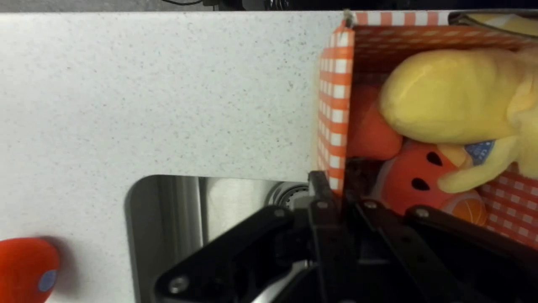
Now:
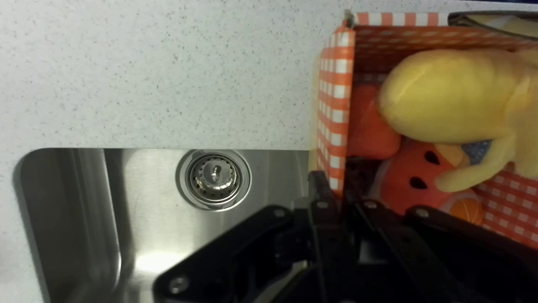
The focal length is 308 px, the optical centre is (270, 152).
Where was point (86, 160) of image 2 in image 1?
[183, 188]
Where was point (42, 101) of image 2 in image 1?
[158, 129]
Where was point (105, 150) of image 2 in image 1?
[199, 179]
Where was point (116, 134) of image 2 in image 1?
[223, 162]
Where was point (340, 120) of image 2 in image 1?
moved
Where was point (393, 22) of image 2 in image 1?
moved
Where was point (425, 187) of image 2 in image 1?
moved
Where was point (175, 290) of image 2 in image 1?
on the gripper
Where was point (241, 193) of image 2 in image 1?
hidden
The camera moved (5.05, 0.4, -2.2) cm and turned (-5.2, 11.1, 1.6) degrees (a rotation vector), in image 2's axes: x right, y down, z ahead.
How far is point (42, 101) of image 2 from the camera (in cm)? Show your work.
In image 1: (158, 129)
Lens distortion: small
Corrected for the turn = (158, 129) rotated by (5.2, -11.1, -1.6) degrees = (81, 101)
Parallax in x = 81 - 42 = 39 px
Pixels from centre = 81 - 270 = -189 px
Depth = (focal length * move right - pixels from centre * move ahead) / parallax = (308 * 5.05 - (-189) * (-2.2)) / 39 = (1555.4 - 415.8) / 39 = 1139.6 / 39 = 29.2 cm
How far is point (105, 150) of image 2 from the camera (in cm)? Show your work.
In image 1: (199, 179)
Lens distortion: small
Corrected for the turn = (199, 179) rotated by (5.2, -11.1, -1.6) degrees = (133, 155)
Parallax in x = 133 - 105 = 28 px
Pixels from centre = 133 - 270 = -137 px
Depth = (focal length * move right - pixels from centre * move ahead) / parallax = (308 * 5.05 - (-137) * (-2.2)) / 28 = (1555.4 - 301.4) / 28 = 1254 / 28 = 44.8 cm
